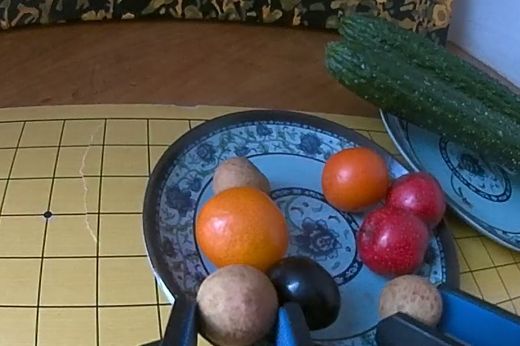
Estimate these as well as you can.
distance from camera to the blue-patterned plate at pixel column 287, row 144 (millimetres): 213
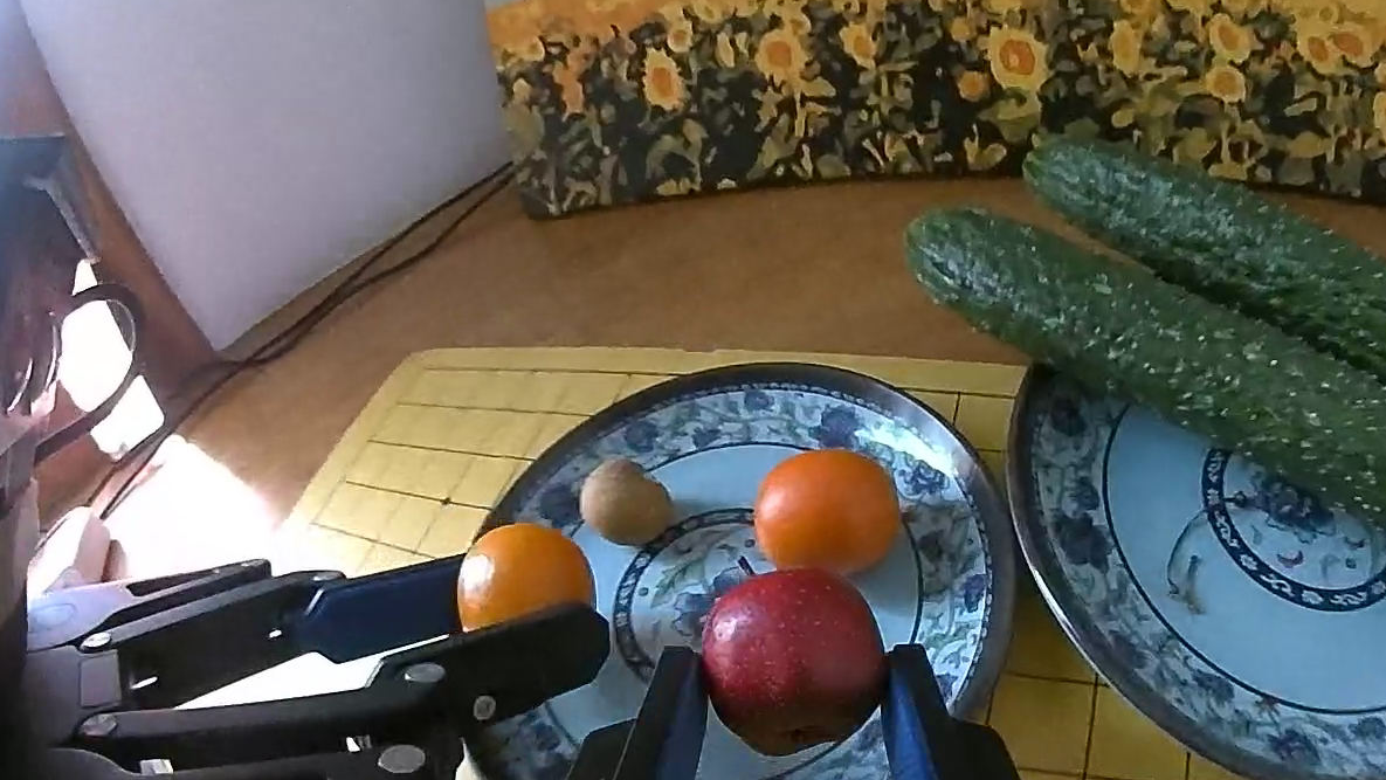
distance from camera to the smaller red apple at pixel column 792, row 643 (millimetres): 108
